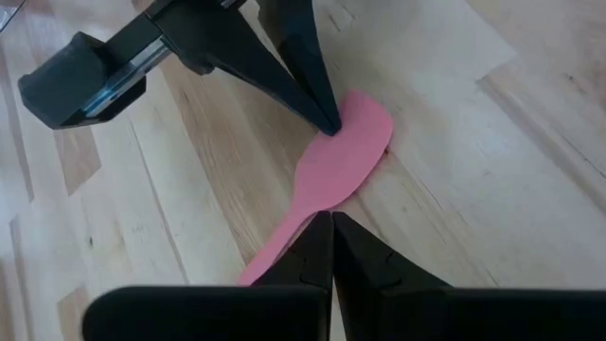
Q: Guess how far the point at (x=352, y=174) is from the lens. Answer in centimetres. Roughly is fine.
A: Roughly 16 cm.
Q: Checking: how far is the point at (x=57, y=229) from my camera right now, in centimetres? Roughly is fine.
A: Looks like 26 cm.
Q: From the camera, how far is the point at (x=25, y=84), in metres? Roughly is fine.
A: Its depth is about 0.12 m.
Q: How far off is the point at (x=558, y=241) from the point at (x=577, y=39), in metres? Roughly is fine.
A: Just about 0.09 m.
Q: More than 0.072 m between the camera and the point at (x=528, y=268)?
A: Yes
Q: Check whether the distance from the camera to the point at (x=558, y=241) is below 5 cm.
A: No
